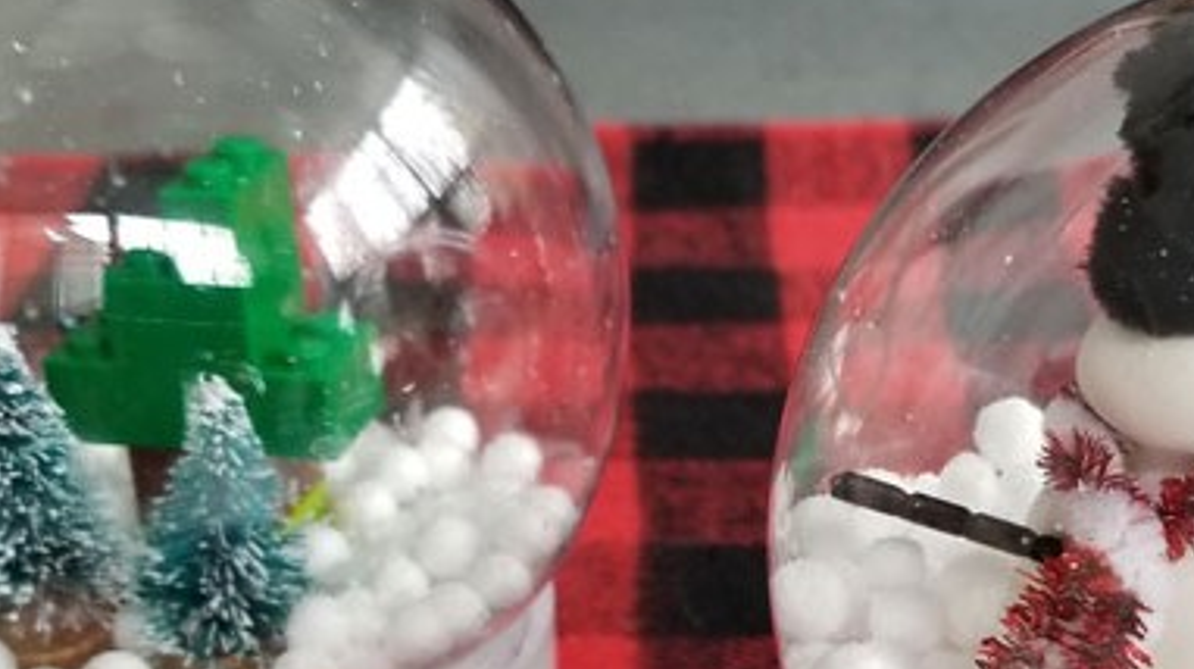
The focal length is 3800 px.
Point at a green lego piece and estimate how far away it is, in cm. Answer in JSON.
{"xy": [220, 326], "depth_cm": 36.9}
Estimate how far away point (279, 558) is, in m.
0.367
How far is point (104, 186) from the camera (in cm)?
37.8
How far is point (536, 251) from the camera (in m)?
0.398
